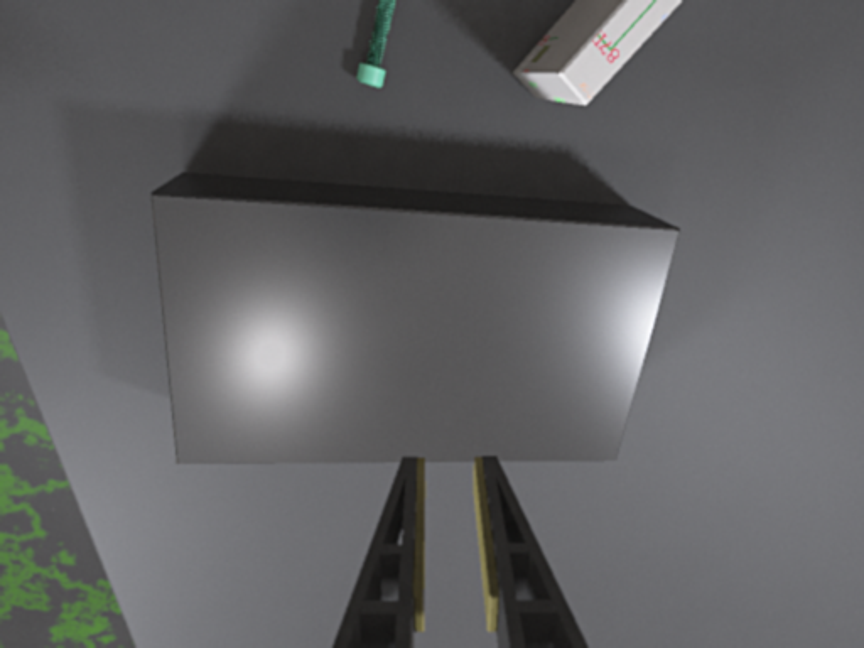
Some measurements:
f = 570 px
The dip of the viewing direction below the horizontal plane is 65 degrees.
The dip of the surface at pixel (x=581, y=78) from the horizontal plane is 1 degree.
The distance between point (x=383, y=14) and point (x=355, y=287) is 95 millimeters.
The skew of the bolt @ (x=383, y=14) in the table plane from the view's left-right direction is 74 degrees.
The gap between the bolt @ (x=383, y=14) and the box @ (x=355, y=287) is 37 millimeters.
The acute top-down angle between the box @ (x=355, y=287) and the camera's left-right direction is 6 degrees.
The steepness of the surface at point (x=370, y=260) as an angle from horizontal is 0 degrees.
